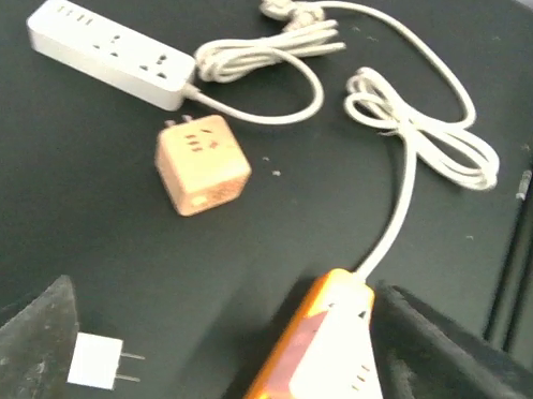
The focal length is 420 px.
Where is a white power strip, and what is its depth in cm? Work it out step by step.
Pixel: (83, 40)
Opposite edges: (30, 16), (184, 86)
Size in pixels = √((184 − 30)² + (86 − 16)²) = 169 px
Physical size ≈ 16.2 cm
Depth = focal length × physical size ÷ size in pixels = 420 × 16.2 ÷ 169 = 40.3 cm
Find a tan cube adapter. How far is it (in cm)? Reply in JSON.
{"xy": [204, 168], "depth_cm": 32.1}
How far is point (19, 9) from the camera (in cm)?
43.8
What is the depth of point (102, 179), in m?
0.362
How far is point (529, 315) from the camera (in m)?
0.377
